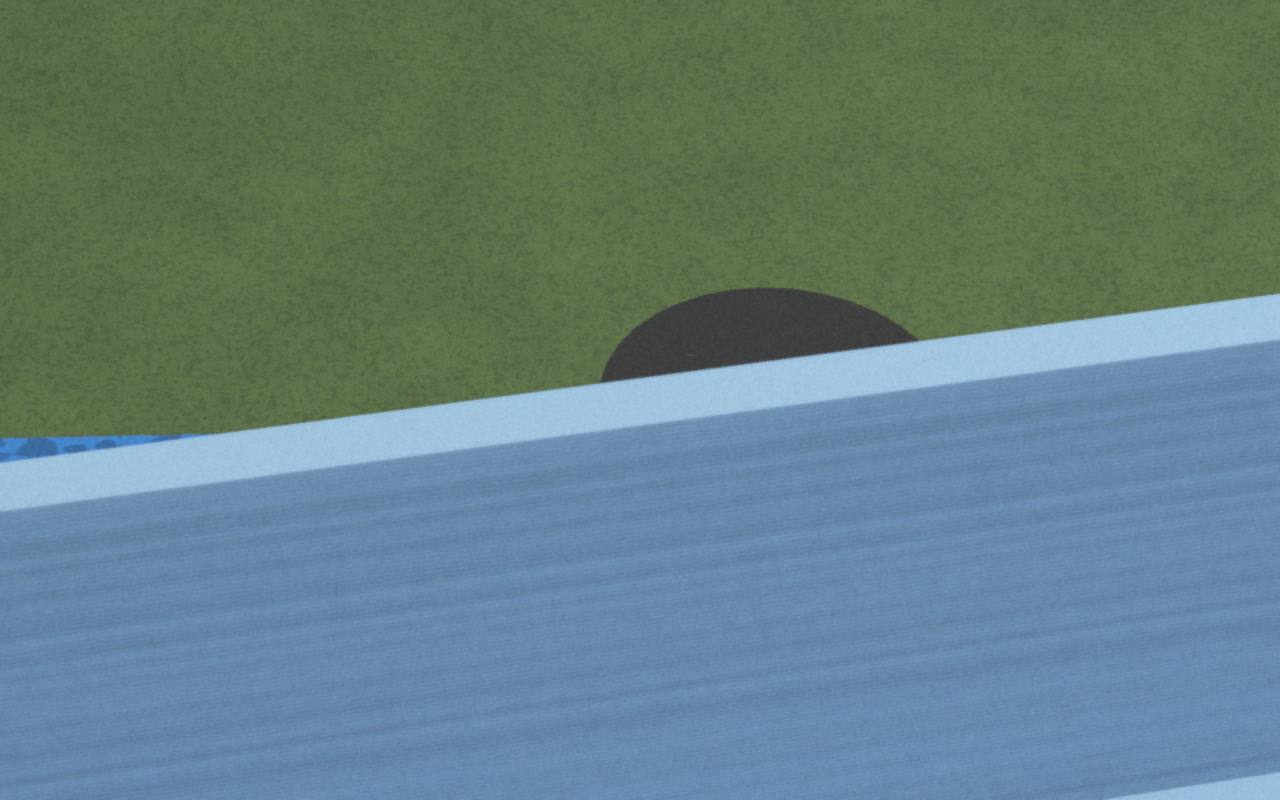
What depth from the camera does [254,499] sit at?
1.471 ft

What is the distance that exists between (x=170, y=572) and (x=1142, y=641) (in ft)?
0.39

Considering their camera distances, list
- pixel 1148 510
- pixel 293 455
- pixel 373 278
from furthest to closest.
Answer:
pixel 373 278 > pixel 1148 510 > pixel 293 455

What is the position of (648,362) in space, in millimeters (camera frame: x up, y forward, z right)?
(5, 541, 1)

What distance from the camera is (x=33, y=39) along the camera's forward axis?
6.862 feet

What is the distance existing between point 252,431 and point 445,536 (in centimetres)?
2.5

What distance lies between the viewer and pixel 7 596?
449 mm

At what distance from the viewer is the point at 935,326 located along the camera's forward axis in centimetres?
193.7

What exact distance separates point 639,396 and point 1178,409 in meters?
0.06

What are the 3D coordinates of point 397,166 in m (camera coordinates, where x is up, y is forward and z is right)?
(0.114, 2.019, -0.118)

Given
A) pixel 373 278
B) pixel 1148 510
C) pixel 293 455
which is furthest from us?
pixel 373 278

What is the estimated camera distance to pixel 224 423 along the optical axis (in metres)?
1.87

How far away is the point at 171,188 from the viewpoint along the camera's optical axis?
2.00 meters

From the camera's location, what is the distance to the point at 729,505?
465 millimetres

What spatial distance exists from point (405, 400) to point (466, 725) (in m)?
1.41

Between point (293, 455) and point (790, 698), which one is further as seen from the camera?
point (790, 698)

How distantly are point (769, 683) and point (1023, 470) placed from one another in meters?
0.04

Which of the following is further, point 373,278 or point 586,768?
point 373,278

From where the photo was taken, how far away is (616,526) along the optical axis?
46.3cm

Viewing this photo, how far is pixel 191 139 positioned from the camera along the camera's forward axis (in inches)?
79.99

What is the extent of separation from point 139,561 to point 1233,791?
0.15 m

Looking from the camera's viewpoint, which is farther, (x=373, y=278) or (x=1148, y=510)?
(x=373, y=278)

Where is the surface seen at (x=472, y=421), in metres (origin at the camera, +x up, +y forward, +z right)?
(-0.002, 0.454, -0.018)
